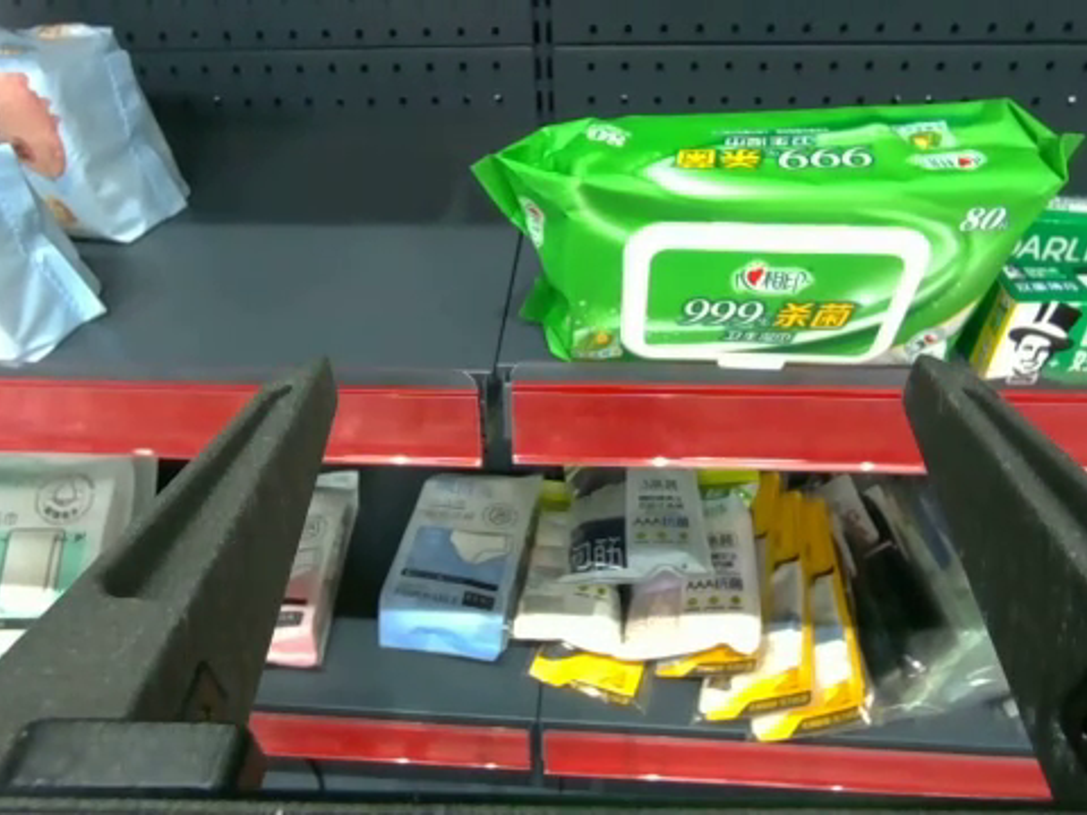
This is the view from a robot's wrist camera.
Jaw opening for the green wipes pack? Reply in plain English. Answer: In reality, the green wipes pack is 0.104 m wide.
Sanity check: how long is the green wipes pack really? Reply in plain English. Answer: The length of the green wipes pack is about 0.187 m.
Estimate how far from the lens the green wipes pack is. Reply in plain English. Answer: From the lens, the green wipes pack is about 0.274 m away.
